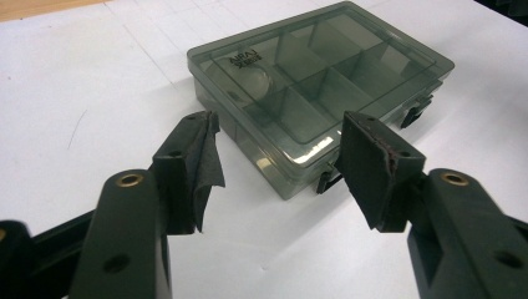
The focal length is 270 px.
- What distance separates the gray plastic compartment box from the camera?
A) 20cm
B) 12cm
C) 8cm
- A)
